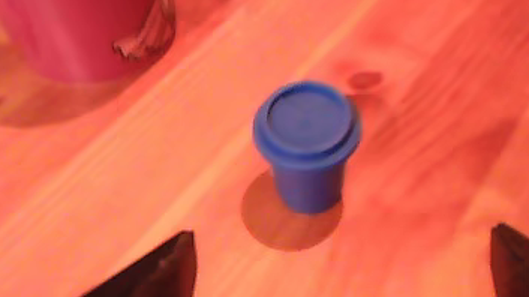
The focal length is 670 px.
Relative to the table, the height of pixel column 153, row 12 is 28 mm.
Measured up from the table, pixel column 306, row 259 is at 0 mm.
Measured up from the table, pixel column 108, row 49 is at 21 mm.
